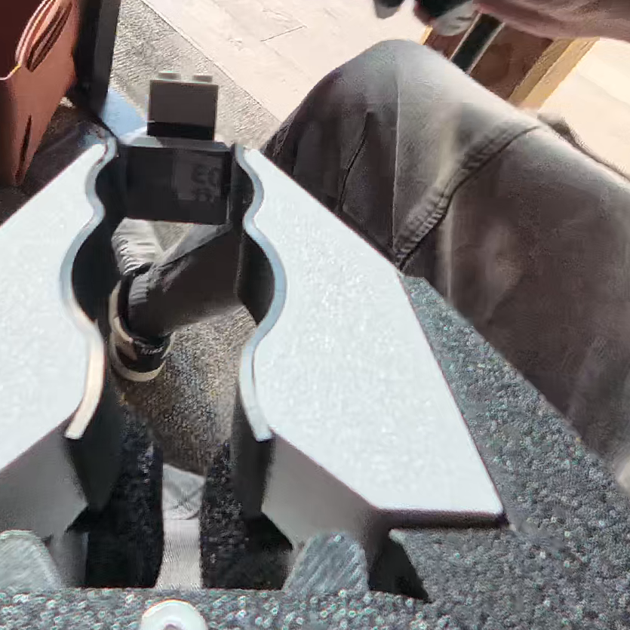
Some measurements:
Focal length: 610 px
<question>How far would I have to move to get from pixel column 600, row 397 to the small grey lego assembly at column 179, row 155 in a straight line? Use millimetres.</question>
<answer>Around 347 millimetres.</answer>
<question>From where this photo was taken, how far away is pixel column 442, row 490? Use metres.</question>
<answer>It's 0.074 metres away.</answer>
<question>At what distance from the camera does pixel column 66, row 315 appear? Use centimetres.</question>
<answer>I'd estimate 8.3 centimetres.</answer>
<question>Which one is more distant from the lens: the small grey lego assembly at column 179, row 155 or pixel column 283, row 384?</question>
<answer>The small grey lego assembly at column 179, row 155, it's more distant.</answer>
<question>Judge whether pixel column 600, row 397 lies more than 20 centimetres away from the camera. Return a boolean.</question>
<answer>true</answer>
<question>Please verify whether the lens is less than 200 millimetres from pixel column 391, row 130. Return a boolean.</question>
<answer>false</answer>
